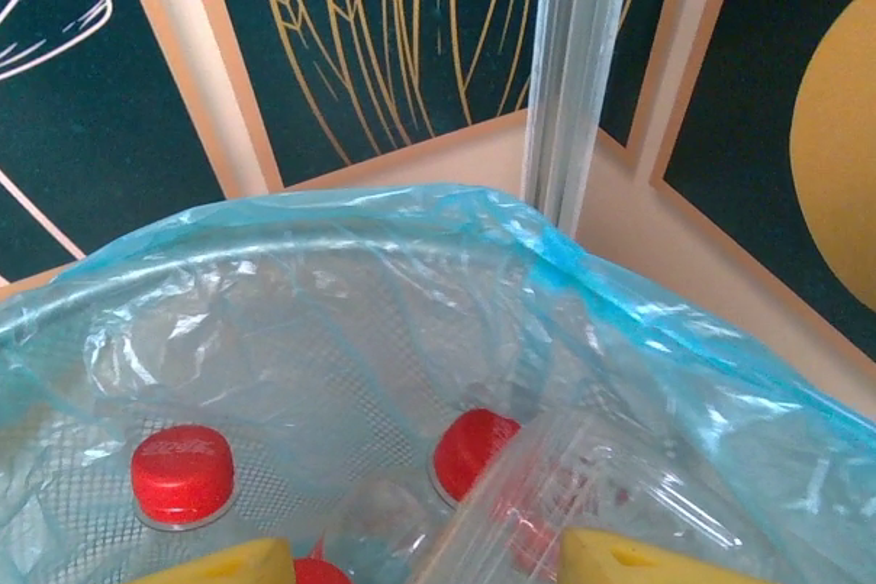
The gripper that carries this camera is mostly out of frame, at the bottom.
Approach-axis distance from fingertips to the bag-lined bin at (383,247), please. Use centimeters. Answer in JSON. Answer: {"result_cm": 8.2}
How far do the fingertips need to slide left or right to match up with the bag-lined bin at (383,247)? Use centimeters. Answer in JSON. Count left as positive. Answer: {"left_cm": 1.0}
